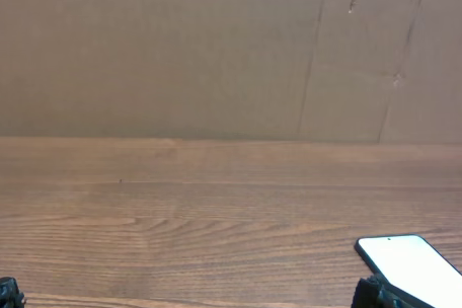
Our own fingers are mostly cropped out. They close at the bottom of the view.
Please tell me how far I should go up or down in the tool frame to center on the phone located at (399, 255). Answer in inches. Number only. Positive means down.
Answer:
5.6
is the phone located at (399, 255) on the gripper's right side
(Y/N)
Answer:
Y.
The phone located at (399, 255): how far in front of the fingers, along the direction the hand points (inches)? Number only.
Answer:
7.6
